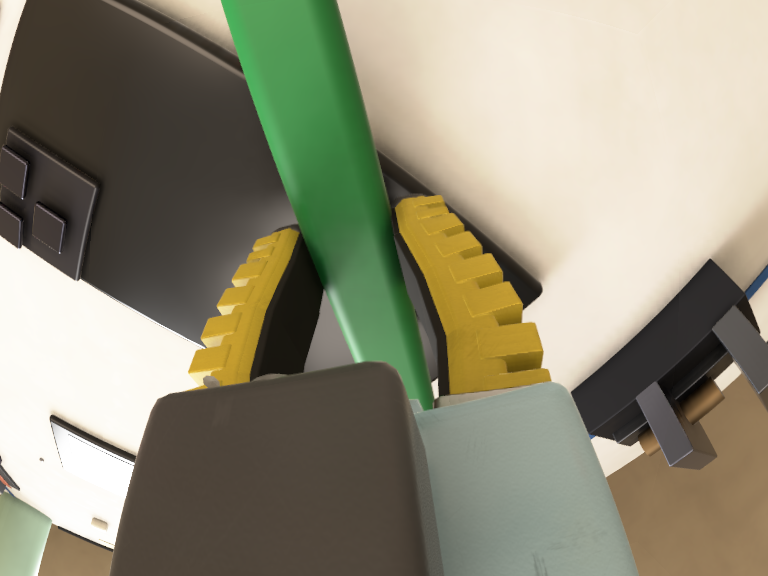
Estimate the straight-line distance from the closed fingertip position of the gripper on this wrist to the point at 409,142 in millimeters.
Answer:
88

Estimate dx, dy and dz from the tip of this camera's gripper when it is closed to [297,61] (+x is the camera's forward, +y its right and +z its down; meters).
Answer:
(-0.051, -0.013, -0.049)

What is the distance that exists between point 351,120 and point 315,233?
0.133ft

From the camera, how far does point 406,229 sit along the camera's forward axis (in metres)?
0.12

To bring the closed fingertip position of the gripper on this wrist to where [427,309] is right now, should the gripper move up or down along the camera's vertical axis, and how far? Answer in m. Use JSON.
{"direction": "down", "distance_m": 0.020}

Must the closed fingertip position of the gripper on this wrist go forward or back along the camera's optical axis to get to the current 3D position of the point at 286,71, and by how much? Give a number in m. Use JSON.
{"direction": "back", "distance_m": 0.050}

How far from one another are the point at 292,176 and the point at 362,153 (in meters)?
0.02

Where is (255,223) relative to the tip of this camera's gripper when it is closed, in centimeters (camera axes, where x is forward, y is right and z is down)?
(6.3, -6.2, -2.2)

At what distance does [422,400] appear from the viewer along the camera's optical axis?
186 mm

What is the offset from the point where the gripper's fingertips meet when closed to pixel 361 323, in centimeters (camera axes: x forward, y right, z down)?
(0.9, 0.2, 2.9)

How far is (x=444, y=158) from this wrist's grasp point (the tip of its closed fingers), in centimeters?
9.6

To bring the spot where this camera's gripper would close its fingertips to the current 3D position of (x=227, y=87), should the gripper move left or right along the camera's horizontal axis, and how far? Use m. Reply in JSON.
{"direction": "left", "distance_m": 0.066}

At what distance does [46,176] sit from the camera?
0.16m

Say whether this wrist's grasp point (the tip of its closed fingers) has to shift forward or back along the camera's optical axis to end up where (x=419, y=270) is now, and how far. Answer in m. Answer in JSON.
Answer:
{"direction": "back", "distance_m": 0.040}

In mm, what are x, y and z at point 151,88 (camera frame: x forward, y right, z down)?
(150, -121, -104)

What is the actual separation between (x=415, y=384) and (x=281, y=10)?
0.16 metres

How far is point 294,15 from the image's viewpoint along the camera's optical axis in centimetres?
8.2

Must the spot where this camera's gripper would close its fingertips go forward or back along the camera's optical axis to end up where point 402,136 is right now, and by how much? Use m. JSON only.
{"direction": "forward", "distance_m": 0.052}

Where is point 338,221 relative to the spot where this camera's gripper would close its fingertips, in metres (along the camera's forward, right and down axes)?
(-0.019, -0.004, -0.007)

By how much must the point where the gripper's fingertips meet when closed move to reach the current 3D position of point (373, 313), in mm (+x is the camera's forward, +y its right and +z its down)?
(6, 7, 25)
